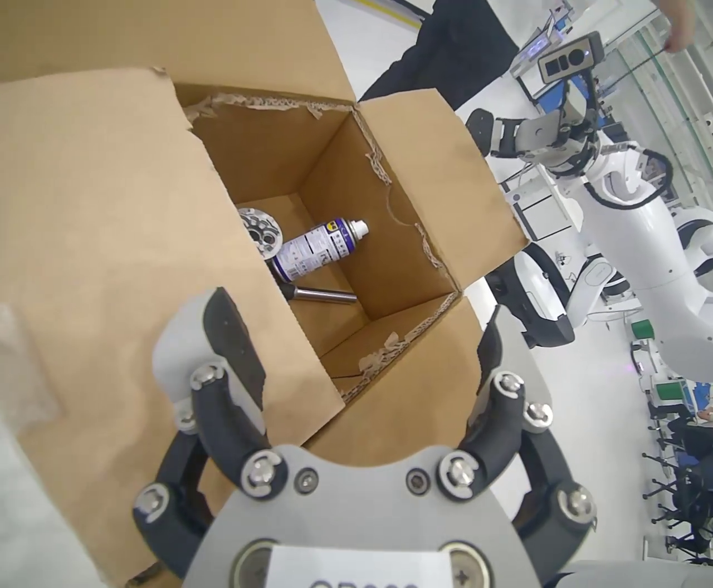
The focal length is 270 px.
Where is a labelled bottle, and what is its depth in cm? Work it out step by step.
Location: (330, 241)
Endpoints: (311, 230), (326, 264)
Size in the image = √((326 − 311)² + (264 − 230)²) = 37 px
Physical size ≈ 4.1 cm
Distance from the camera = focal length × physical size ÷ size in the image = 270 × 4.1 ÷ 37 = 29.9 cm
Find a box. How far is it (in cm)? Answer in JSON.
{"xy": [125, 182], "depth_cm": 12.7}
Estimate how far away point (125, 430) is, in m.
0.107
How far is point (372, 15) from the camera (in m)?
2.102
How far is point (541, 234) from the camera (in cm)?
259.8
